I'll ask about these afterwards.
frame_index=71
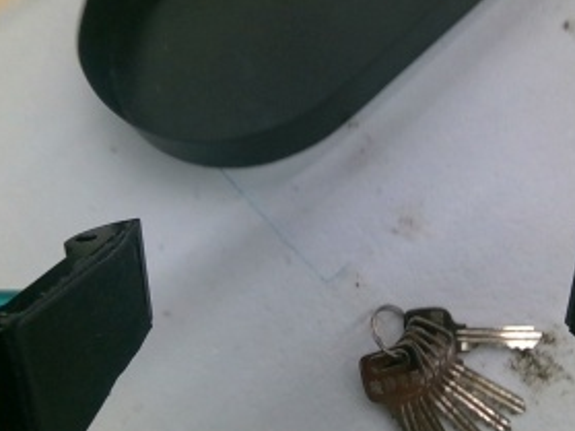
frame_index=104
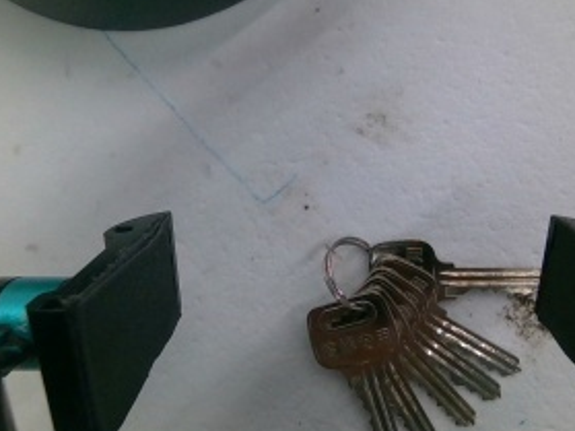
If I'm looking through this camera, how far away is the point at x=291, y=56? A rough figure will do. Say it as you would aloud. fourteen centimetres
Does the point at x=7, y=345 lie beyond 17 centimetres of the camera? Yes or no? no
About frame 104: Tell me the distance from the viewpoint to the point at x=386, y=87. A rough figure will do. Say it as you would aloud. thirteen centimetres
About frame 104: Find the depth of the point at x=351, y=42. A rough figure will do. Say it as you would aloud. fourteen centimetres
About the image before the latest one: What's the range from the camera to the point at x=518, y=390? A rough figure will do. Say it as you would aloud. sixteen centimetres
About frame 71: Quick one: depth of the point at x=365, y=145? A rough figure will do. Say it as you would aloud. twenty centimetres
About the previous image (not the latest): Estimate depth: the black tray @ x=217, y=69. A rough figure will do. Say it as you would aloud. twenty-three centimetres
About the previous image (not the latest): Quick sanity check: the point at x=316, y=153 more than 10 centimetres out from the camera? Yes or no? yes
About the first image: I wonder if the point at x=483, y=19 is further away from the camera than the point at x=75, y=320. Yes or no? yes
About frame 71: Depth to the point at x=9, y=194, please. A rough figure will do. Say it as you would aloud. twenty-three centimetres
